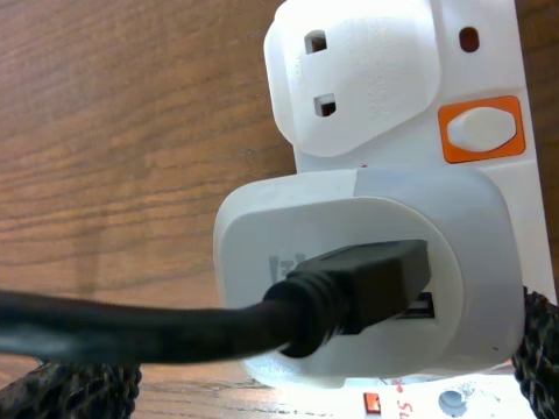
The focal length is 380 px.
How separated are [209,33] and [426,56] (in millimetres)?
95

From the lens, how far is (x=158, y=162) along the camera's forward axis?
0.169 metres

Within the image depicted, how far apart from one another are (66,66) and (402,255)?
193 millimetres

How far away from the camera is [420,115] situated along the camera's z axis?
0.096 metres

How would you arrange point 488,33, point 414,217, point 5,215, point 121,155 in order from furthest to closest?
point 5,215, point 121,155, point 488,33, point 414,217

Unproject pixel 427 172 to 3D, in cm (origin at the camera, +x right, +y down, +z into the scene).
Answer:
(3.0, -0.7, 7.5)

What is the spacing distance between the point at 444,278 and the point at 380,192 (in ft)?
0.066

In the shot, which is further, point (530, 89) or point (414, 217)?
point (530, 89)

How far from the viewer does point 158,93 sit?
166 millimetres

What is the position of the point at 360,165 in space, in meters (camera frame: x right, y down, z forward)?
(0.023, -0.012, 0.104)

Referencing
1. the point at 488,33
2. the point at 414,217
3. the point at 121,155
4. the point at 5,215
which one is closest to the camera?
the point at 414,217

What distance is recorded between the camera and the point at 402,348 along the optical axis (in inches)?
2.87

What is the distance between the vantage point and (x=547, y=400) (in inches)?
2.99

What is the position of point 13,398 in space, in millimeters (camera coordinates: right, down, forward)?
(-44, 31, 66)

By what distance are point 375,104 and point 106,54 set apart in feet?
0.446

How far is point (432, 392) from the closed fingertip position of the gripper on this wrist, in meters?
0.040

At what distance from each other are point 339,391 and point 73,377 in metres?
0.076

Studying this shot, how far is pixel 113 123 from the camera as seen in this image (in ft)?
0.583

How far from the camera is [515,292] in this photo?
0.068 metres

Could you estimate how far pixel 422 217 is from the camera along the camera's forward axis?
0.069 metres

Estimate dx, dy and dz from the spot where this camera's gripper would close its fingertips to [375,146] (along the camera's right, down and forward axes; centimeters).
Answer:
(1.9, -5.2, 0.6)

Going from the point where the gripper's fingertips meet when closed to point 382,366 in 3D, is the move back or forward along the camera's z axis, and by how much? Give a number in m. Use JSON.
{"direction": "back", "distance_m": 0.020}

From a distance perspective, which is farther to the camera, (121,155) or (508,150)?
(121,155)

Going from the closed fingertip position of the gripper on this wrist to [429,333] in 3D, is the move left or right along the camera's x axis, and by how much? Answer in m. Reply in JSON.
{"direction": "right", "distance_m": 0.022}

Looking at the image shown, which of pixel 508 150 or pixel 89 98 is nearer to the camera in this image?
pixel 508 150

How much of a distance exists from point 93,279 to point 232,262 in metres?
0.129

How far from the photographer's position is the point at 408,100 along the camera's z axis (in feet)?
0.315
